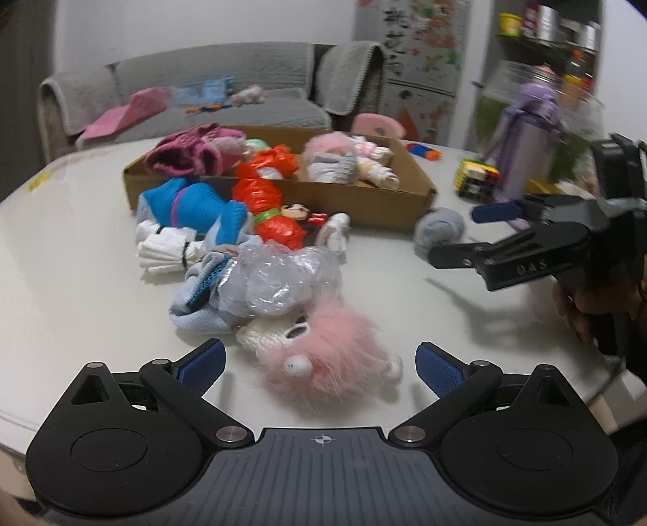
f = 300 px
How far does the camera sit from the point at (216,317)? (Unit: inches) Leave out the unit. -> 6.5
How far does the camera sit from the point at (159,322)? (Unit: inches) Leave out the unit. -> 7.2
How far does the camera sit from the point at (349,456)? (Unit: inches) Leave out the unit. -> 2.1
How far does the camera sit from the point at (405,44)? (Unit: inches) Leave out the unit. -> 43.4
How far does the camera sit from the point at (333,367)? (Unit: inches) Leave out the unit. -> 5.0
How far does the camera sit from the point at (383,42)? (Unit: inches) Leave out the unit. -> 43.0
